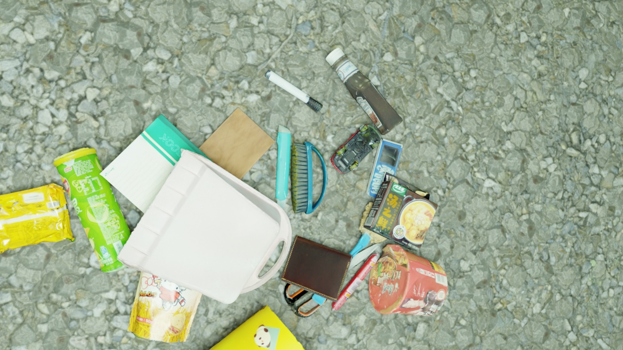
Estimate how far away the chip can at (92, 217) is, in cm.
79.2
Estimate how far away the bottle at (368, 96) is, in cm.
89.1
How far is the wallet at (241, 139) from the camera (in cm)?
86.9
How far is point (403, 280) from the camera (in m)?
0.840
